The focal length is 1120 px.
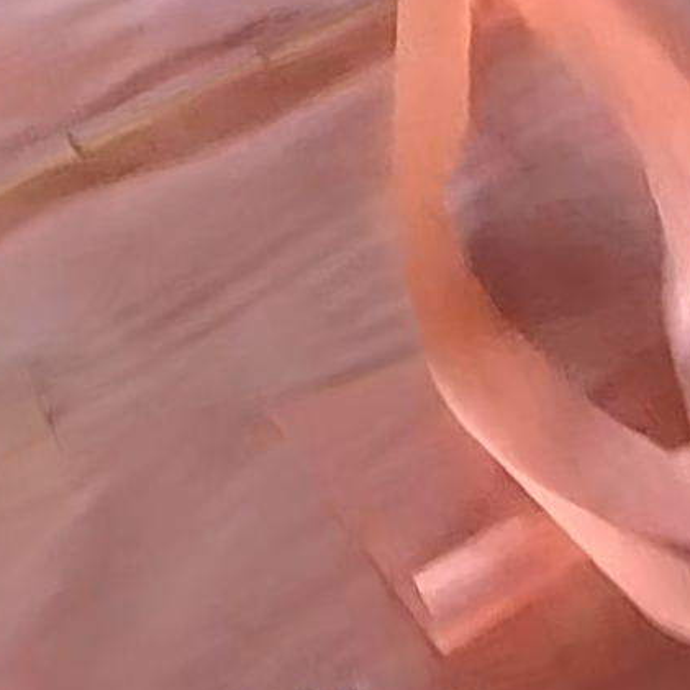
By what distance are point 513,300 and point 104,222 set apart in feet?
0.998

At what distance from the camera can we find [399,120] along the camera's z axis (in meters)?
0.798

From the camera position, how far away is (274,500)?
734mm

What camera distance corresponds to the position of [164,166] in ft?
2.768

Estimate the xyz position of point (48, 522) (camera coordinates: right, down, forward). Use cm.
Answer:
(-19.0, 11.1, 74.8)

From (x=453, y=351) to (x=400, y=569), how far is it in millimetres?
140

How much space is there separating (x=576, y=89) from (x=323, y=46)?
200 mm

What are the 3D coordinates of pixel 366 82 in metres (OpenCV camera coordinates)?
(0.016, -0.198, 0.831)

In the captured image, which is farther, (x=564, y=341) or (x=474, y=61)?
(x=474, y=61)

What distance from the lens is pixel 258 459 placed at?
2.444 ft

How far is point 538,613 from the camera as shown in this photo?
67.6 cm

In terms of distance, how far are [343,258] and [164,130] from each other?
0.629ft

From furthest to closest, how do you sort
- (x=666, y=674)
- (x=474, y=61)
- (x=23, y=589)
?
(x=474, y=61), (x=23, y=589), (x=666, y=674)

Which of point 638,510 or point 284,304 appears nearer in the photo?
point 638,510

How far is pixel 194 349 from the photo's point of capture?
2.554 feet

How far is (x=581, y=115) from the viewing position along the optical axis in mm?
808

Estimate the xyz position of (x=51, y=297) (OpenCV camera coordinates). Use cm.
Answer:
(-20.8, -3.5, 80.6)

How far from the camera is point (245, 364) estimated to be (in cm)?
76.8

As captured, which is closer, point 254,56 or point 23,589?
point 23,589

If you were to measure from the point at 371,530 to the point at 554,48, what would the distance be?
0.381 meters

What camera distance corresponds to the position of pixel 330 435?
0.741m

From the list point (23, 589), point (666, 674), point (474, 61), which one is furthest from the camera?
point (474, 61)

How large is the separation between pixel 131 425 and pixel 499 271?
0.899 ft
